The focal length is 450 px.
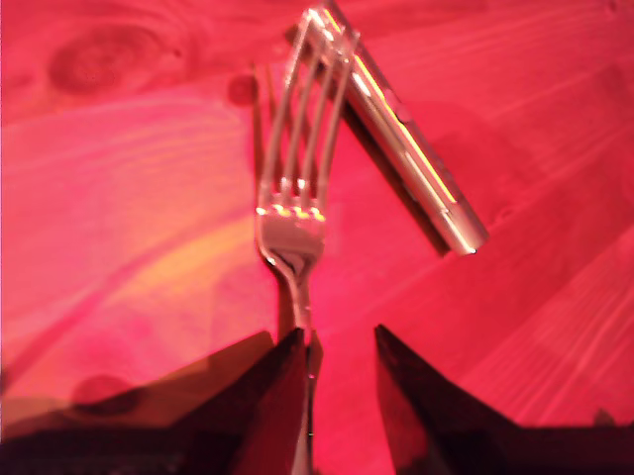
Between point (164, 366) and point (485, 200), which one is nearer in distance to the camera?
point (164, 366)

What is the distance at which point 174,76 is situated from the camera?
146 millimetres

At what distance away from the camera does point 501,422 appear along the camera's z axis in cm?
8.0

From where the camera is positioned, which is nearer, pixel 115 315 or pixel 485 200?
pixel 115 315

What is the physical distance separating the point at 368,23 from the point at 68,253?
0.487ft

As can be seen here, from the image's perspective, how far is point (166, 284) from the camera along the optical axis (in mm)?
136

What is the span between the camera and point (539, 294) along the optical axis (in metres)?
0.225

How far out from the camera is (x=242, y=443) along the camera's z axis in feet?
0.246

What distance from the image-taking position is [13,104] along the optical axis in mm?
122

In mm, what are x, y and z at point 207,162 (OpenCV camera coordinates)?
(-40, -28, 148)

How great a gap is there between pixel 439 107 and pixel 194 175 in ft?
0.394

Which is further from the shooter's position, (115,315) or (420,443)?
(115,315)

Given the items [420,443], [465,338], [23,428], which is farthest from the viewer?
[465,338]

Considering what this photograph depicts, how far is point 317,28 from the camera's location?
166 millimetres

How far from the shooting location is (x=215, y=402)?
0.293 feet

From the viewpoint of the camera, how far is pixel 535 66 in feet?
0.824

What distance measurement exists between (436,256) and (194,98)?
11.4 centimetres

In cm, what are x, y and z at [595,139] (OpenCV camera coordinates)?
(16.1, -6.5, 27.2)

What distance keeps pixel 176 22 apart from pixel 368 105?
0.072 m

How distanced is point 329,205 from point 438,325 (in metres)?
0.070

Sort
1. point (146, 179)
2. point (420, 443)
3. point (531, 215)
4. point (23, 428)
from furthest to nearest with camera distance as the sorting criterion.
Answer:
point (531, 215) → point (146, 179) → point (23, 428) → point (420, 443)

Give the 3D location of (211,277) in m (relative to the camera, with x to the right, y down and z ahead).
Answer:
(-0.037, 0.010, 0.143)

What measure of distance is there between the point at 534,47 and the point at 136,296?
0.807ft
